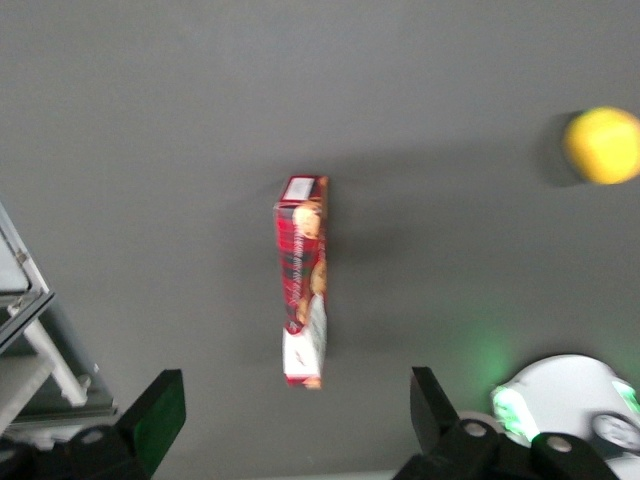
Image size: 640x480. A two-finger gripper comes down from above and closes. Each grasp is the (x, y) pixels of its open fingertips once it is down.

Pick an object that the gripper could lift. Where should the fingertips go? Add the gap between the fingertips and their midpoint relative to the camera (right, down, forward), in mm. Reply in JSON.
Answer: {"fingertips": [[271, 278], [327, 283]], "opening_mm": 61, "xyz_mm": [-25, 38, 422]}

